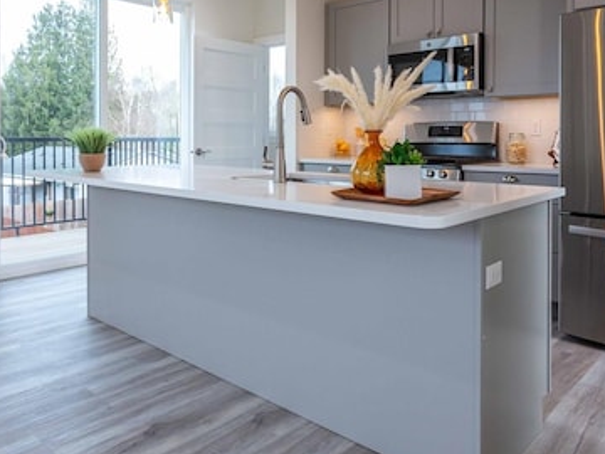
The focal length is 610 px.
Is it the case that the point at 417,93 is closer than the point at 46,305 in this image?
Yes

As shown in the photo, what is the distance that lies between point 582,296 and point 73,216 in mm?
4868

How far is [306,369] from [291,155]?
3284 mm

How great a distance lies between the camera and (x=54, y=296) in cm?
441

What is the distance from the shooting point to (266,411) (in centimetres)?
257

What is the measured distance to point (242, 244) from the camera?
2722mm

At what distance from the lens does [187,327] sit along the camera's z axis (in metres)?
3.10

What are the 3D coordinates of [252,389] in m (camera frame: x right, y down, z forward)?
(-0.23, 0.73, 2.74)

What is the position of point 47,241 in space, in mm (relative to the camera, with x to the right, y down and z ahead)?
(-2494, 141, 5959)

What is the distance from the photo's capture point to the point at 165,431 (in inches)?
93.8

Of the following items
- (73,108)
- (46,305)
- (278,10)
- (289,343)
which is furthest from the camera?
(278,10)

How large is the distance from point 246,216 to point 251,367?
69 centimetres

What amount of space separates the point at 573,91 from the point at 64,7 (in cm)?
411

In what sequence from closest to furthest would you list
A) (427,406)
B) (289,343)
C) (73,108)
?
1. (427,406)
2. (289,343)
3. (73,108)

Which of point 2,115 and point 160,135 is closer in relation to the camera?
point 2,115

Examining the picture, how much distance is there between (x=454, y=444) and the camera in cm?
198

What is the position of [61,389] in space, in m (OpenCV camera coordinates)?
(-1.11, 0.74, 2.78)

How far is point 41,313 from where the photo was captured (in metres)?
3.98

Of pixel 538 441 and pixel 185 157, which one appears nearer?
pixel 538 441

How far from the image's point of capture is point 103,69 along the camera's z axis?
5.44 metres

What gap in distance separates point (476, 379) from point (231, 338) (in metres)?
1.29

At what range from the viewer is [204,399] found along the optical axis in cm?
268

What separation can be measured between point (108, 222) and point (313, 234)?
5.70 feet
